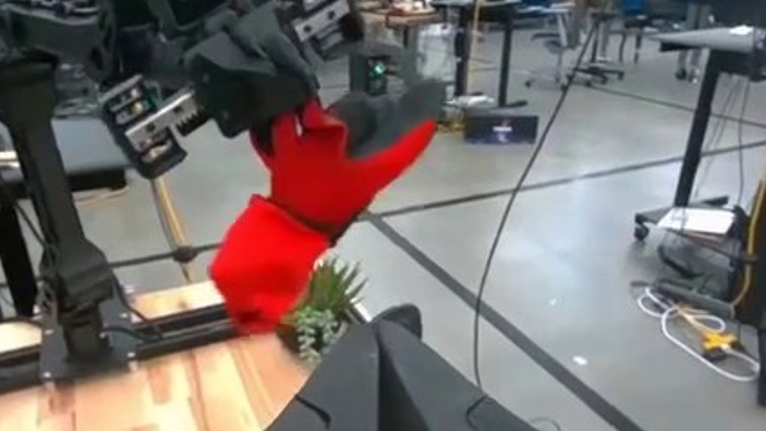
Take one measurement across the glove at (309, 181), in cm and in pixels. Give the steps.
Real size ≈ 8.5 cm
Edges: (252, 133), (353, 218)
Size in the image = √((353 − 252)² + (218 − 133)²) = 132 px
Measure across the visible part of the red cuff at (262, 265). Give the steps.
Real size ≈ 7.3 cm
Edges: (230, 316), (292, 218)
Size in the image = √((292 − 230)² + (316 − 218)²) = 116 px
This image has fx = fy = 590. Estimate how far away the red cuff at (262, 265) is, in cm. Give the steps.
Depth = focal length × real size / size in the image = 590 × 7.3 / 116 = 37.1 cm
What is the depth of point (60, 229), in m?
0.716
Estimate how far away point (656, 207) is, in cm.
332.2
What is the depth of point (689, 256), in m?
2.655
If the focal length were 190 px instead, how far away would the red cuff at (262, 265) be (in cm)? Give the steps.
Depth = focal length × real size / size in the image = 190 × 7.3 / 116 = 12.0 cm
